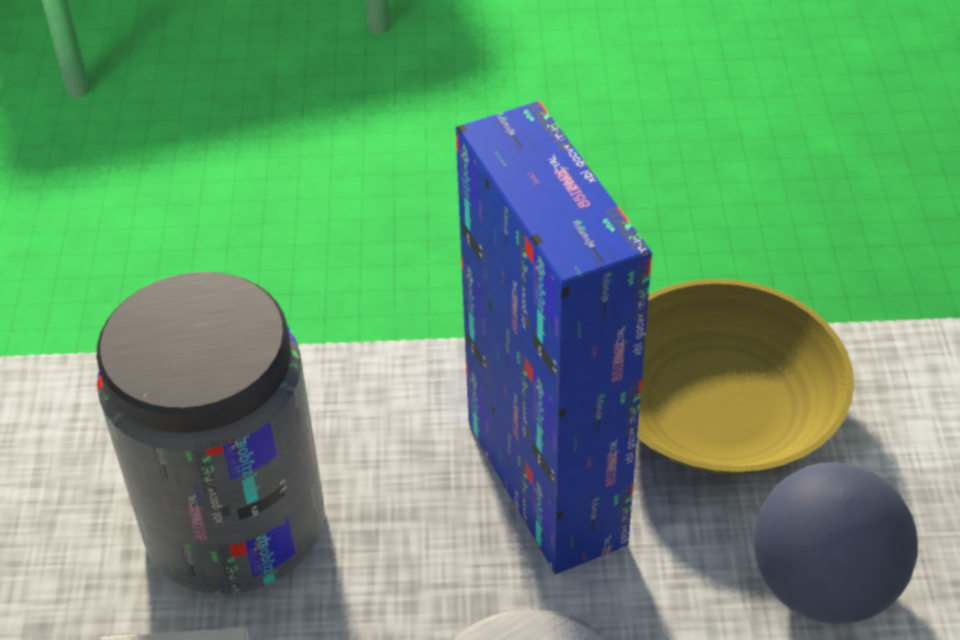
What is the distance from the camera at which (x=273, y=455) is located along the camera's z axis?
638 millimetres

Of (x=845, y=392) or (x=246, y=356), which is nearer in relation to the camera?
(x=246, y=356)

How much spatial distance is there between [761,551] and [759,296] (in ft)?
0.518

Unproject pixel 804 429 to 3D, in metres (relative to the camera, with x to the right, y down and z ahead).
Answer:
(0.149, 0.050, 0.736)

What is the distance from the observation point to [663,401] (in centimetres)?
75.7

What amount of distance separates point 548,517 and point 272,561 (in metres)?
0.119

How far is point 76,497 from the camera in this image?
73.2 cm

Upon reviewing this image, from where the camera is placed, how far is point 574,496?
660mm

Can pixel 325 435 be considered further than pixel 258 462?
Yes

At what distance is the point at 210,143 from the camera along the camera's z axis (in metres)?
1.882

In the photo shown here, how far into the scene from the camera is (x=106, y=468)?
0.743m

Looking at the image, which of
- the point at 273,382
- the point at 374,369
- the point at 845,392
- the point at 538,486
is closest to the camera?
the point at 273,382

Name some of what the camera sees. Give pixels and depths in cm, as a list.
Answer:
- ball (836, 543): 63.4 cm
- bowl (739, 377): 76.6 cm

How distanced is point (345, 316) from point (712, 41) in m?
0.626

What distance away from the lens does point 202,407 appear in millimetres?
604

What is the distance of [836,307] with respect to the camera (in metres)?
1.684

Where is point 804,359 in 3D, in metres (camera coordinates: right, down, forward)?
(0.154, 0.019, 0.761)

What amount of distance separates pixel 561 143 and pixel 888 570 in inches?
8.43
